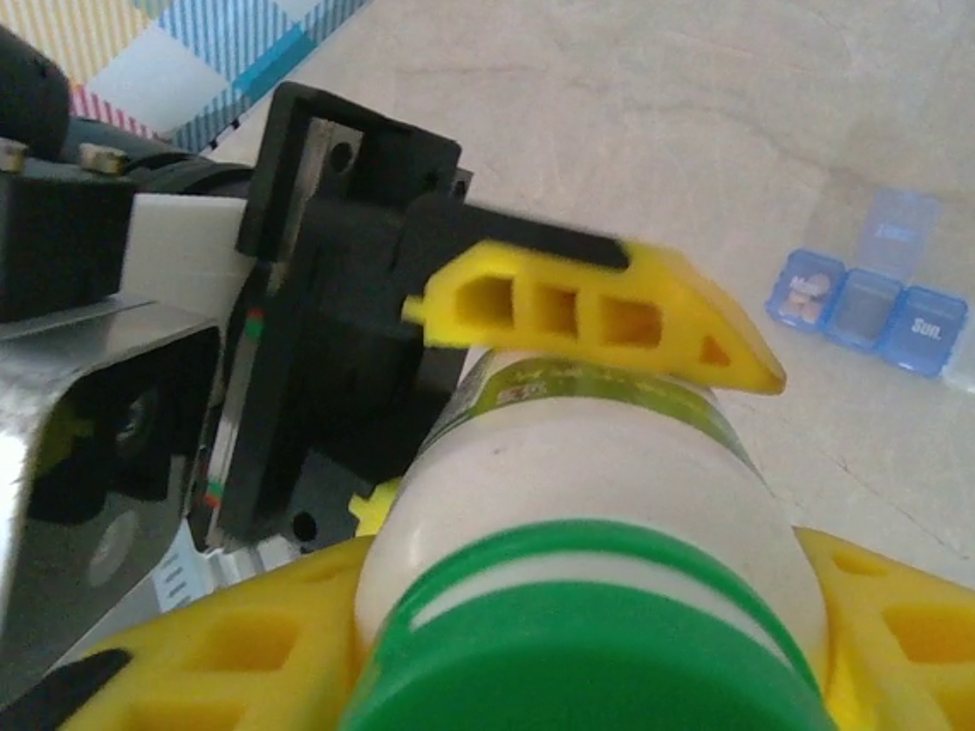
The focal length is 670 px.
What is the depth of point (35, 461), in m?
0.066
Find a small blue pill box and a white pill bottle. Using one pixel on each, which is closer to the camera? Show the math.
Small blue pill box: at (810, 279), depth ≈ 34.3 cm
White pill bottle: at (586, 561), depth ≈ 5.5 cm
Comparison: 5.5 < 34.3
Answer: white pill bottle
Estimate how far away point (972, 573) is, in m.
0.295
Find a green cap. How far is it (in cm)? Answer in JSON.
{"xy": [574, 654], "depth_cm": 4.7}
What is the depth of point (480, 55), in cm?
51.6
